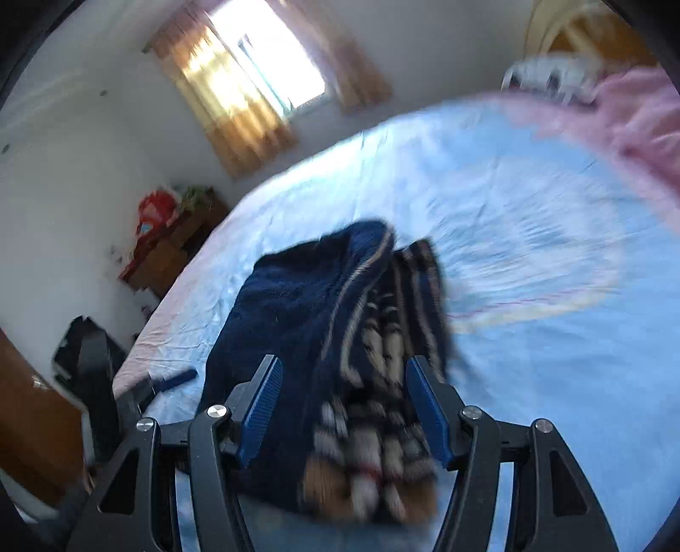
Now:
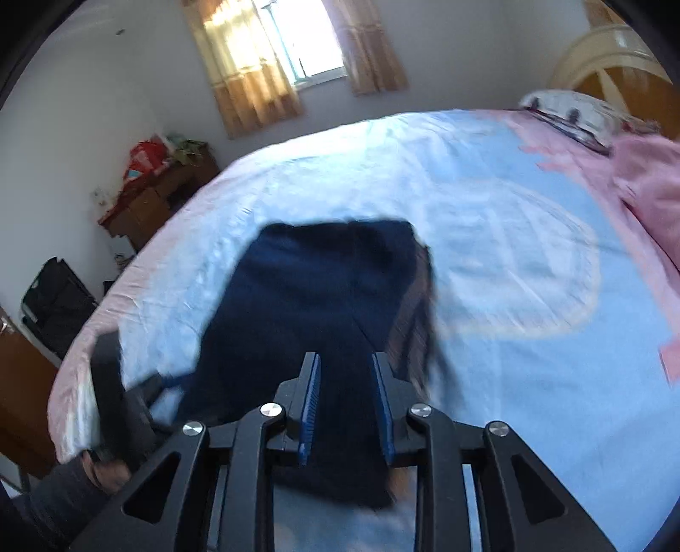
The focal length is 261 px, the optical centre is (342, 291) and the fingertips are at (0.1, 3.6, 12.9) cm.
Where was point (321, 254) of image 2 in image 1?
[307, 272]
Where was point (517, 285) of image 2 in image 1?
[532, 260]
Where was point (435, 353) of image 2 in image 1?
[453, 352]
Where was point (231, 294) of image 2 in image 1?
[228, 326]
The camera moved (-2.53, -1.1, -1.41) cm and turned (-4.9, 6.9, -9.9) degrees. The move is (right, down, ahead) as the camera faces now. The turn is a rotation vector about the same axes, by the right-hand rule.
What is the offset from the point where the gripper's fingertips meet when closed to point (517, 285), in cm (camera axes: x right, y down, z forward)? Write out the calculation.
In image 1: (532, 260)
Lens distortion: too large to triangulate
Depth by eye ≈ 22.3 cm
Right of the camera ≈ 17.9 cm
Down from the camera ≈ -0.6 cm
Offset = (right, down, depth) - fingertips = (17.9, -0.6, 22.3) - (0.1, 3.6, 12.9) = (17.8, -4.2, 9.4) cm
Is that point where the fingertips would close? no
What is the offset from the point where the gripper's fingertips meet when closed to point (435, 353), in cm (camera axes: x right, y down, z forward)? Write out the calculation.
In image 1: (453, 352)
Lens distortion: small
With the camera's turn undone = (453, 352) rotated by (4.9, -6.9, 9.9) degrees = (407, 341)
Disparity in x = 407 - 435 = -28 px
Pixels from centre = 407 - 342 = 65 px
Depth = (focal length * move right - pixels from centre * move ahead) / disparity = (261 * (-2.53) - 65 * (-1.41)) / (-28) = (-660.33 - (-91.65)) / (-28) = -568.68 / (-28) = 20.3 cm
Right of the camera ≈ 7.7 cm
Down from the camera ≈ 5.1 cm
Offset = (right, down, depth) - fingertips = (7.7, 5.1, 20.3) - (0.1, 3.6, 12.9) = (7.6, 1.5, 7.4) cm
Is that point where the fingertips would close? no
